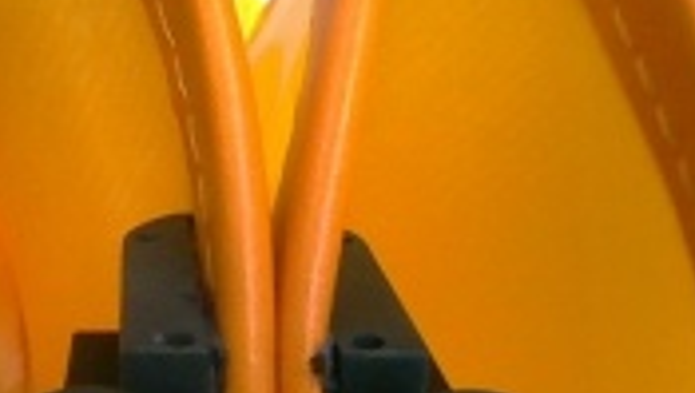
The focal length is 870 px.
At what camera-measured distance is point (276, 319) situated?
0.093 m

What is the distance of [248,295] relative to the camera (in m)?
0.091

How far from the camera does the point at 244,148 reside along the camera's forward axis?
0.099 metres

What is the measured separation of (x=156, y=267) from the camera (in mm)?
103

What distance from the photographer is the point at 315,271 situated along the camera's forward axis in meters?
0.095
